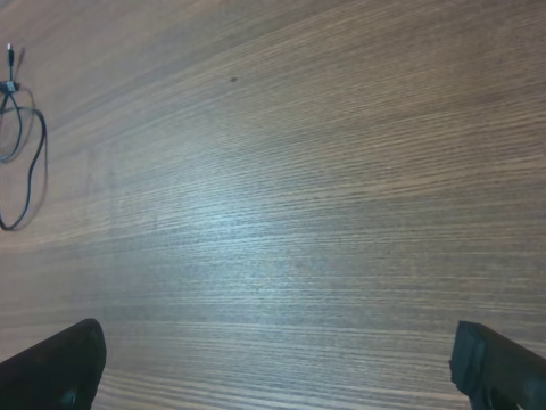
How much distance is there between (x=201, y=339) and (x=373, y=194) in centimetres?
17.7

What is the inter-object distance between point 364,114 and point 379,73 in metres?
0.03

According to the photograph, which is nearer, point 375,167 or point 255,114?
point 375,167

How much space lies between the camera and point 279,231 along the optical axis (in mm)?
276

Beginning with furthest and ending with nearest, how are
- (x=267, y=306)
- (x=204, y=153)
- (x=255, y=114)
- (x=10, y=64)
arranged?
(x=10, y=64) > (x=204, y=153) > (x=255, y=114) > (x=267, y=306)

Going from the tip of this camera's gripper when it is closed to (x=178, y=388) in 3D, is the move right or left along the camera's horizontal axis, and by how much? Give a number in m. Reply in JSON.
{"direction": "left", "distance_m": 0.080}

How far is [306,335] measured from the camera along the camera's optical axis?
0.833 ft

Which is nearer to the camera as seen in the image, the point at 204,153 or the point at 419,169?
the point at 419,169

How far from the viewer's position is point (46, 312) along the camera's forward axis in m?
0.41

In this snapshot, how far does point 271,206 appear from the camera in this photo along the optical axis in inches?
11.12

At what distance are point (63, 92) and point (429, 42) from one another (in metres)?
0.42

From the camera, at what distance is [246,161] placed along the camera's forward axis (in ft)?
0.99

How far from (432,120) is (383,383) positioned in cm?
16.7

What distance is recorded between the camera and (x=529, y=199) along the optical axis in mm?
199

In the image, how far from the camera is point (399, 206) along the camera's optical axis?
0.769 feet

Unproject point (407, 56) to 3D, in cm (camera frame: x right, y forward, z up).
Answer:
(9.1, 24.6, 10.0)

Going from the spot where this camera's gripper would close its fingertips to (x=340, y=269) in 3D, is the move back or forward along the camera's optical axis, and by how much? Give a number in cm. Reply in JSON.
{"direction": "forward", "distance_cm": 15.4}

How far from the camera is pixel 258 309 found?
0.28 m

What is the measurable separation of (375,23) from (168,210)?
0.23 m

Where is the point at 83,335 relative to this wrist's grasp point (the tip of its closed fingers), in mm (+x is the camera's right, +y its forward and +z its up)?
(-46, -9, 5)

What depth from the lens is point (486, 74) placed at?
0.22 metres

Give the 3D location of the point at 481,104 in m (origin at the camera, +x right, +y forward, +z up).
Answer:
(0.127, 0.219, 0.061)

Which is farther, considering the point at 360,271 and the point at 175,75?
the point at 175,75

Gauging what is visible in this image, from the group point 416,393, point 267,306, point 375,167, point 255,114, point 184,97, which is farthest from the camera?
point 184,97

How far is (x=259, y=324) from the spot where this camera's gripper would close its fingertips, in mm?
186

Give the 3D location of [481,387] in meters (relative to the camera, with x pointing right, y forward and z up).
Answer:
(0.048, 0.083, -0.042)

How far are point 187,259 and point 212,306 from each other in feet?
0.16
